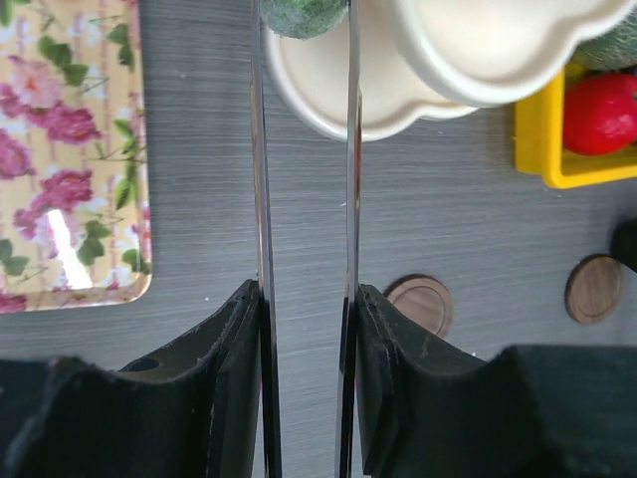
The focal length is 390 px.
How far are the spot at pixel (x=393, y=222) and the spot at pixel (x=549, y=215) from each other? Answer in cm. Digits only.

20

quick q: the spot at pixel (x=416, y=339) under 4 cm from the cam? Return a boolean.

False

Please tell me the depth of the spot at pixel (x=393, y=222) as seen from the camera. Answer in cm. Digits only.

39

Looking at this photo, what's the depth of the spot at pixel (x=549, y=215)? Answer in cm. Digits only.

44

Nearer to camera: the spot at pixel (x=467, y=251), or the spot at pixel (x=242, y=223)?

spot at pixel (x=242, y=223)

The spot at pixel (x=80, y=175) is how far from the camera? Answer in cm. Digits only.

30

